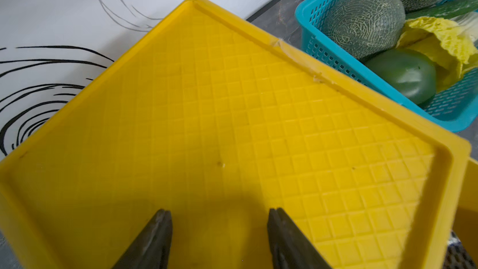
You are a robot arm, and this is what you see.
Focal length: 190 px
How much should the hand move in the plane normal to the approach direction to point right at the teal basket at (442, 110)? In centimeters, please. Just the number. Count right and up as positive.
[30.5, -3.4]
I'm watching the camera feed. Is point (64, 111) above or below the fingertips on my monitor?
above
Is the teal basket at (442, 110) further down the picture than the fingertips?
no
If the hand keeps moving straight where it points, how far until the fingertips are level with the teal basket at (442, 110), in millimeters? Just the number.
169
